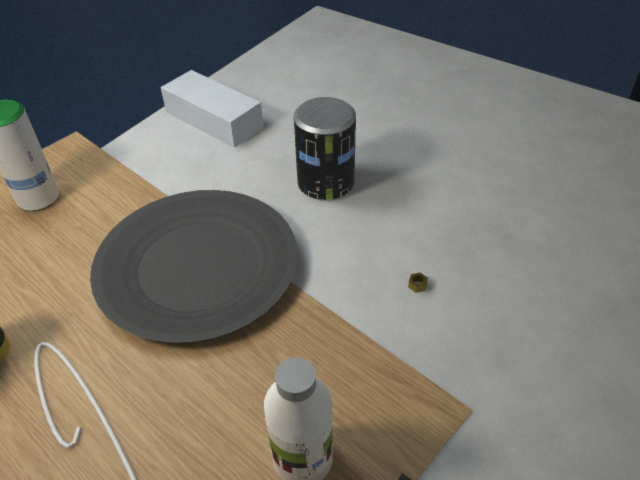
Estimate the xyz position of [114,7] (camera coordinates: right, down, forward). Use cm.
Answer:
(-86.5, -97.8, 261.1)

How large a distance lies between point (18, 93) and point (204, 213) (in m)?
1.737

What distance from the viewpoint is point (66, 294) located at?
2.247 ft

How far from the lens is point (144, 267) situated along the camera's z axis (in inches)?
27.76

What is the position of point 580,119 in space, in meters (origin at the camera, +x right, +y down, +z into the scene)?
(0.377, -0.174, 0.897)

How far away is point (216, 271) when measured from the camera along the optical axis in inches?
27.51

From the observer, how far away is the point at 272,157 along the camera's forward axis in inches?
33.46

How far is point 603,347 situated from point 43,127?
1.886 metres

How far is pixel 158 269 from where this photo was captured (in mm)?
703

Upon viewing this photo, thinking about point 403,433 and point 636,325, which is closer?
point 403,433

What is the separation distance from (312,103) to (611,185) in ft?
1.305

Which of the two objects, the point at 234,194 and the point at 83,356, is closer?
the point at 83,356

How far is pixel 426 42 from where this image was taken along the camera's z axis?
1.062 m

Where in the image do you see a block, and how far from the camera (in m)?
(213,108), 0.858 m

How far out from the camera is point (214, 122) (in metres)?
0.861

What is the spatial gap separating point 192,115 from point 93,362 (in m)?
0.403

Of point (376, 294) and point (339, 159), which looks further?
point (339, 159)

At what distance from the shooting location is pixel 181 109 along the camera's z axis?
0.897m
